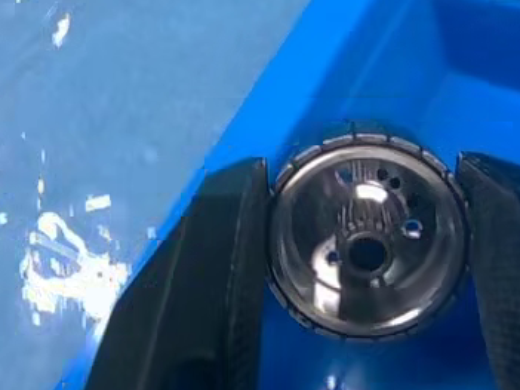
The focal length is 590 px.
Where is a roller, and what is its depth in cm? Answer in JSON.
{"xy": [368, 246], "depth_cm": 9.4}
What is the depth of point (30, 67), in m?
0.229
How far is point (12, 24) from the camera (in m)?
0.248
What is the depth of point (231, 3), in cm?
22.5
